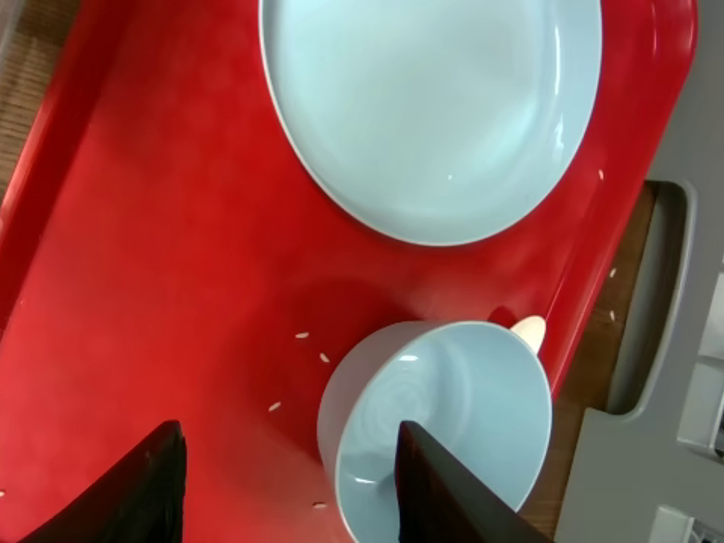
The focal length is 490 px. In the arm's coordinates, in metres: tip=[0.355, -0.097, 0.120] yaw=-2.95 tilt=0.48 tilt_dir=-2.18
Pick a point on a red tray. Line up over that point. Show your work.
Red tray: at (175, 254)
Where the gripper would land: (189, 314)
Gap right in the picture ≈ -0.005 m
Gap up in the picture ≈ 0.026 m
Picture right, in the arm's axes = (cos(yaw), sin(yaw)) = (cos(-2.95), sin(-2.95)) = (-0.982, -0.190)
Picture up, in the arm's axes = (-sin(yaw), cos(yaw)) = (0.190, -0.982)
Move = gap right · picture right + gap up · picture up = -0.005 · (-0.982, -0.190) + 0.026 · (0.190, -0.982) = (0.010, -0.025) m
Target = tip + move = (0.355, -0.097) + (0.010, -0.025) = (0.365, -0.122) m
Distance to move = √(0.010² + (-0.025)²) = 0.027 m
Lined up to begin with (within 0.02 m)? 0.027 ≥ 0.02, so no
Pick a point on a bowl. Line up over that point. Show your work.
Bowl: at (447, 376)
Where the gripper would land: (189, 314)
Gap right in the picture ≈ 0.137 m
Gap up in the picture ≈ -0.044 m
Picture right, in the arm's axes = (cos(yaw), sin(yaw)) = (cos(-2.95), sin(-2.95)) = (-0.982, -0.190)
Picture up, in the arm's axes = (-sin(yaw), cos(yaw)) = (0.190, -0.982)
Move = gap right · picture right + gap up · picture up = 0.137 · (-0.982, -0.190) + (-0.044) · (0.190, -0.982) = (-0.143, 0.017) m
Target = tip + move = (0.355, -0.097) + (-0.143, 0.017) = (0.212, -0.080) m
Distance to move = √((-0.143)² + 0.017²) = 0.144 m
Lined up to begin with (within 0.02 m)? 0.144 ≥ 0.02, so no
